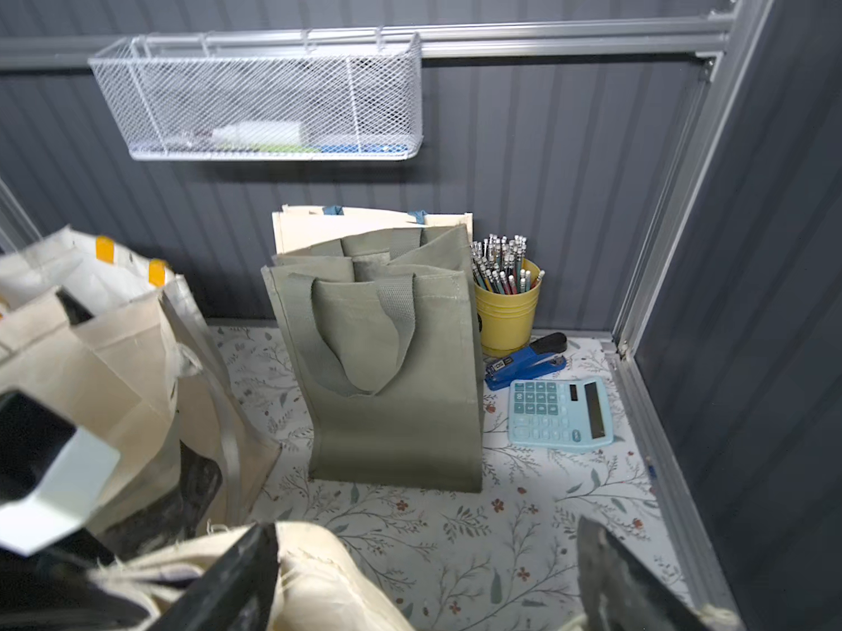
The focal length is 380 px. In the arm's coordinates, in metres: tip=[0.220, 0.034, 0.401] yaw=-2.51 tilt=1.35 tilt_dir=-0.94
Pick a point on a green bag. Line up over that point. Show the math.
Green bag: at (371, 296)
Going straight down, the gripper lands: below the image
Error right in the image: about -0.065 m
Error up in the image: about 0.282 m
Image right, in the arm's axes = (cos(yaw), sin(yaw)) = (cos(-2.51), sin(-2.51)) = (-0.807, -0.590)
Image up, in the arm's axes = (-sin(yaw), cos(yaw)) = (0.590, -0.807)
Move = error right * image right + error up * image up = -0.065 * (-0.807, -0.590) + 0.282 * (0.590, -0.807) = (0.219, -0.189) m
New position = tip + move = (0.220, 0.034) + (0.219, -0.189) = (0.439, -0.155) m
Length of the move = sqrt(0.219^2 + (-0.189)^2) = 0.289 m
Lined up before moving (within 0.02 m)? 0.289 >= 0.02, so no
